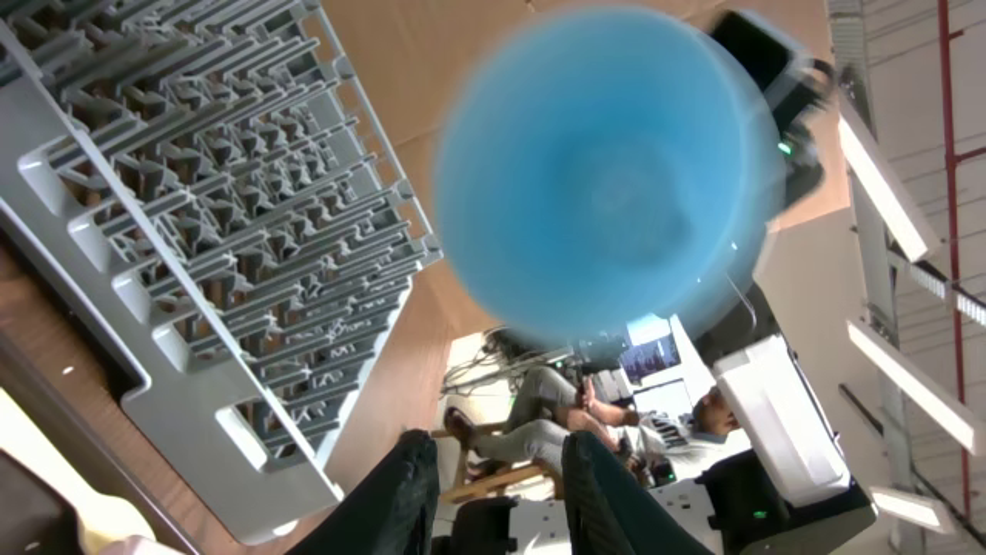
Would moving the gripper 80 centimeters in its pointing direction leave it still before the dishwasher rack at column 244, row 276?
Nope
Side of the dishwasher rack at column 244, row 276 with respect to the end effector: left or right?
left
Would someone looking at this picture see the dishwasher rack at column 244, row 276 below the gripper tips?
Nope
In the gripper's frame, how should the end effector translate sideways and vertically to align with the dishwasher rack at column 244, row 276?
Left by 23.9 centimeters / down by 13.3 centimeters
